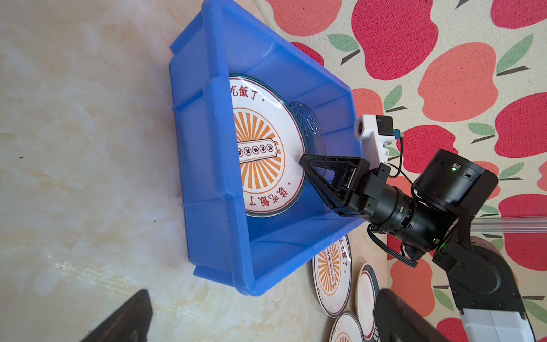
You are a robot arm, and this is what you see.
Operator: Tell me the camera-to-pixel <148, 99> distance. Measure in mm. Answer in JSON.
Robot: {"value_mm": 234}
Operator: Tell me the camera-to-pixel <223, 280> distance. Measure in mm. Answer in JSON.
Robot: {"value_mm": 199}
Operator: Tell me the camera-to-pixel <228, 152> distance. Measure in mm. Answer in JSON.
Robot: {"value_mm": 178}
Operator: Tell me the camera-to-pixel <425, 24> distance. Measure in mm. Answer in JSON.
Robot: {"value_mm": 435}
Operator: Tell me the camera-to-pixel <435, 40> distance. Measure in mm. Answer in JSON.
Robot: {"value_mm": 451}
